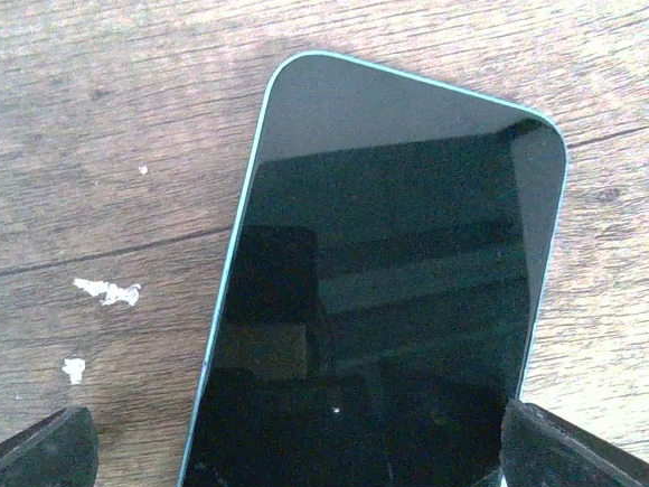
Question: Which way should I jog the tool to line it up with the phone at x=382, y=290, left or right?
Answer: right

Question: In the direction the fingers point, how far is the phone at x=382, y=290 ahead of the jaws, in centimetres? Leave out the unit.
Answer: 1.6

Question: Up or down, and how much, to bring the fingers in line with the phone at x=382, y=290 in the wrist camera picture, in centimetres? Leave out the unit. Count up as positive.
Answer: 2.6

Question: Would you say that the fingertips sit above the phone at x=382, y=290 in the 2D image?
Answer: no

